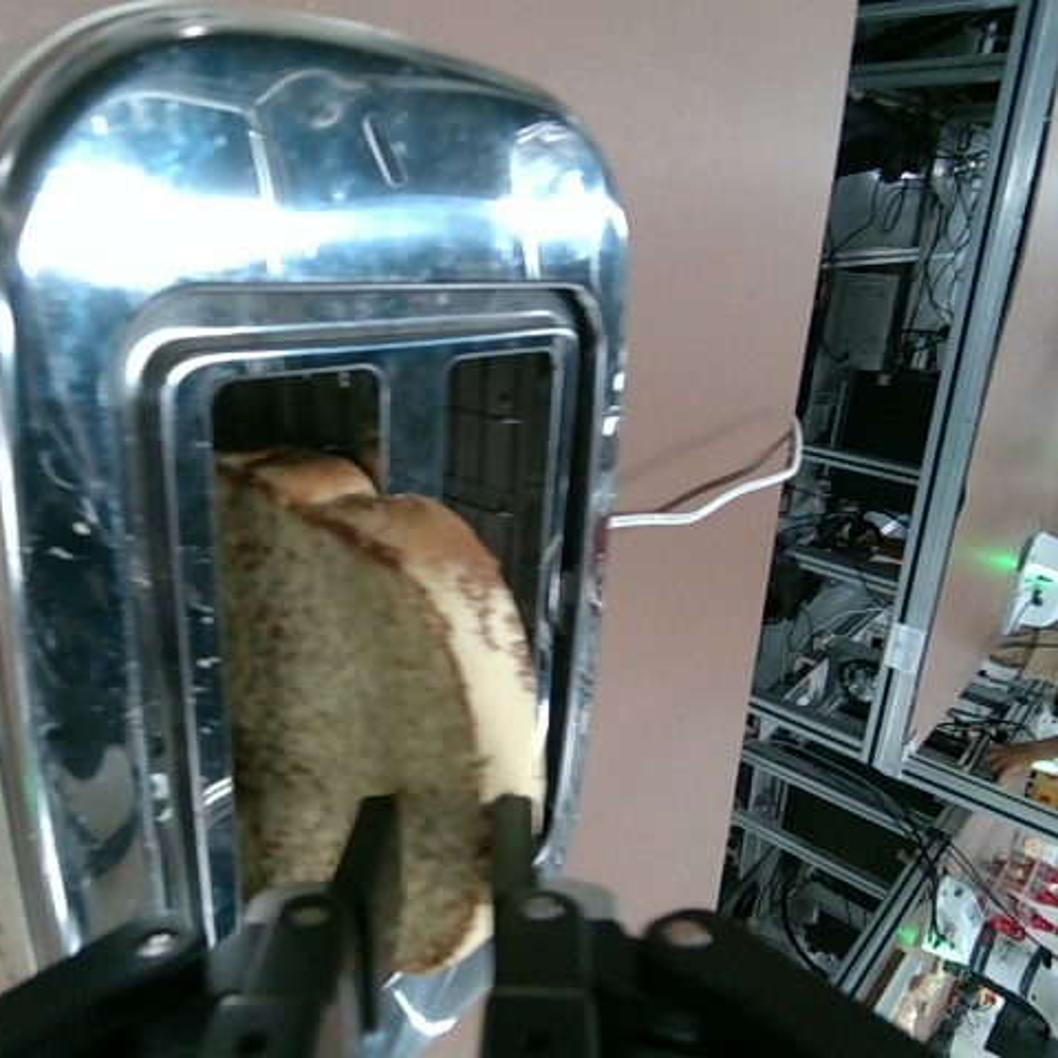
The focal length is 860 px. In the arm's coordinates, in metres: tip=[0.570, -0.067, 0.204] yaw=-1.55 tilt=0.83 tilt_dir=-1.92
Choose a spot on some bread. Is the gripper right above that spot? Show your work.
Bread: at (371, 719)
Going straight down, the gripper lands at: (41, 552)
Error right in the picture: about -0.010 m, after correcting for the viewing angle (in raw pixels, the point is right of the landing spot)
Error up in the picture: about 0.031 m, after correcting for the viewing angle (in raw pixels, the point is below the landing spot)
Picture right, in the arm's axes = (cos(yaw), sin(yaw)) = (cos(-1.55), sin(-1.55)) = (0.021, -1.000)
Picture up, in the arm's axes = (-sin(yaw), cos(yaw)) = (1.000, 0.021)
Move = error right * picture right + error up * picture up = -0.010 * (0.021, -1.000) + 0.031 * (1.000, 0.021) = (0.031, 0.011) m
New position = tip + move = (0.570, -0.067) + (0.031, 0.011) = (0.601, -0.056) m
Length of the move = sqrt(0.031^2 + 0.011^2) = 0.033 m
Lined up (within 0.02 m)? 0.033 >= 0.02, so no
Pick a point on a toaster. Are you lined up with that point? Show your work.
Toaster: at (80, 441)
Going straight down, the gripper lands at: (41, 552)
Error right in the picture: about -0.041 m, after correcting for the viewing angle (in raw pixels, the point is right of the landing spot)
Error up in the picture: about 0.084 m
Picture right, in the arm's axes = (cos(yaw), sin(yaw)) = (cos(-1.55), sin(-1.55)) = (0.021, -1.000)
Picture up, in the arm's axes = (-sin(yaw), cos(yaw)) = (1.000, 0.021)
Move = error right * picture right + error up * picture up = -0.041 * (0.021, -1.000) + 0.084 * (1.000, 0.021) = (0.083, 0.043) m
New position = tip + move = (0.570, -0.067) + (0.083, 0.043) = (0.653, -0.024) m
Length of the move = sqrt(0.083^2 + 0.043^2) = 0.093 m
Lined up (within 0.02 m)? 0.093 >= 0.02, so no
